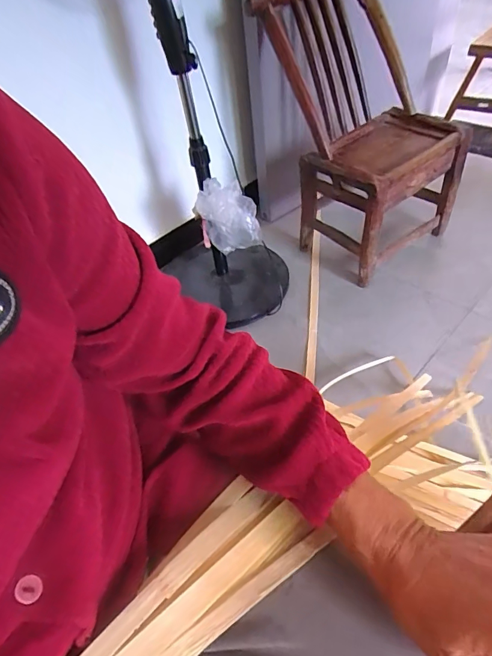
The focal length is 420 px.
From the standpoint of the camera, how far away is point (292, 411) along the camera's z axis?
330 mm

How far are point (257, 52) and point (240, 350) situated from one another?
105.0cm

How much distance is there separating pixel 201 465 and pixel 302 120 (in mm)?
1045

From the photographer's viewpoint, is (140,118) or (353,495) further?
(140,118)

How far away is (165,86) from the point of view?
91.4 cm

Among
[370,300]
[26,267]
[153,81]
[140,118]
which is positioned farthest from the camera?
[370,300]

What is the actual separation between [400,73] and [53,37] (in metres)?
0.963

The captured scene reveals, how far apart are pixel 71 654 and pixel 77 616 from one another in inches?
1.74

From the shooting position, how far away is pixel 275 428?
330mm

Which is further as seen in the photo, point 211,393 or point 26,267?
point 211,393

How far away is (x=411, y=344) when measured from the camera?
1.026m

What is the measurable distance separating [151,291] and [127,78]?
0.899 meters

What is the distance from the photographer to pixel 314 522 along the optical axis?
309 mm

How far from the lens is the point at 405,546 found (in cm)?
27.7

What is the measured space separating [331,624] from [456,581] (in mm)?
102

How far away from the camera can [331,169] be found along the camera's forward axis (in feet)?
3.500

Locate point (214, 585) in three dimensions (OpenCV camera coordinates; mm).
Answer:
(-23, 185, 303)

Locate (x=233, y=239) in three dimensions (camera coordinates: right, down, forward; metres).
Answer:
(-0.031, -0.224, 1.072)

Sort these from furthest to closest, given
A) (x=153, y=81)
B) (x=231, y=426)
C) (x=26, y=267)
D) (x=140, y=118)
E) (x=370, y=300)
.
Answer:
(x=370, y=300)
(x=140, y=118)
(x=153, y=81)
(x=231, y=426)
(x=26, y=267)

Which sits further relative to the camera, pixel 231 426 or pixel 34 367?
pixel 231 426

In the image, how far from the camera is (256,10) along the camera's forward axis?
3.328 feet

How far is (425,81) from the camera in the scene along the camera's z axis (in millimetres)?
1849

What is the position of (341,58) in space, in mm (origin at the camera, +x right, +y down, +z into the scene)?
(255, -720, 1129)
